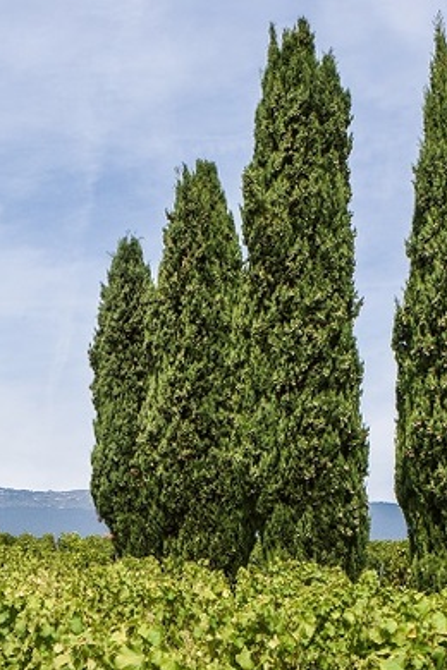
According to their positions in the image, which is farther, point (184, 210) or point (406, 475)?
point (184, 210)

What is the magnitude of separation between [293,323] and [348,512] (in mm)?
2862

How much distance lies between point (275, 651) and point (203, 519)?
12787mm

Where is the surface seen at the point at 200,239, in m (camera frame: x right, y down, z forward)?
(-0.48, -1.88, 19.43)

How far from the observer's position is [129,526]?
791 inches

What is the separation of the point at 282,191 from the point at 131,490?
8.38m

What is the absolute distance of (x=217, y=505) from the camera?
704 inches

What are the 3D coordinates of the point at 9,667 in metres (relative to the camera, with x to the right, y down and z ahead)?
(-1.46, 2.28, 6.43)

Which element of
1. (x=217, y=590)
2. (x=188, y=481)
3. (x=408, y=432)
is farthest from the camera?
(x=188, y=481)

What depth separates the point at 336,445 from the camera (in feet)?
46.3

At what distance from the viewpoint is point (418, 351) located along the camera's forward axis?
43.7ft

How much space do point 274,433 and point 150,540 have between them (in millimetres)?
5856

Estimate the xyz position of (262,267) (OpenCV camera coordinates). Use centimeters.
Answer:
(57, -102, 1496)

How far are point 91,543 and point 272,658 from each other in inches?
1017

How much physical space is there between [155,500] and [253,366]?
16.1ft

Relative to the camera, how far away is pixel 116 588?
8.32 m

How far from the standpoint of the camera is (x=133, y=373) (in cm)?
2661

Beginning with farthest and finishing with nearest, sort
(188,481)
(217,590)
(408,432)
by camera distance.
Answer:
1. (188,481)
2. (408,432)
3. (217,590)

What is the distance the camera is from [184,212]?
64.3 ft

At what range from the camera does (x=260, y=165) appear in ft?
50.7

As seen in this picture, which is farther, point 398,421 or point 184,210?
point 184,210

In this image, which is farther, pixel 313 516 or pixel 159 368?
pixel 159 368

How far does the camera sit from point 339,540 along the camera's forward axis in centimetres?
1398
